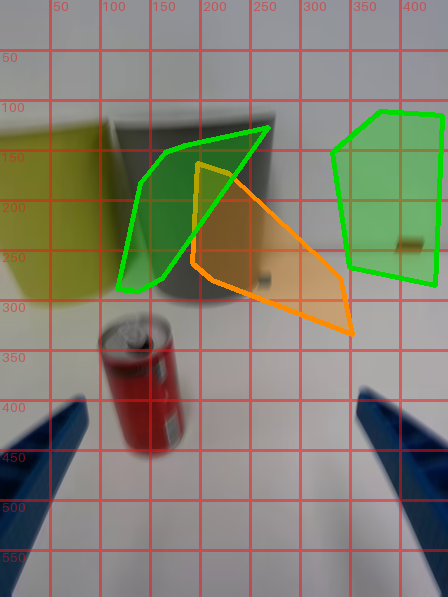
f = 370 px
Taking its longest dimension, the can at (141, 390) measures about 0.11 meters.
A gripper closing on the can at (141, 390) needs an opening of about 0.05 meters.
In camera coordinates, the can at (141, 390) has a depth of 0.25 meters.
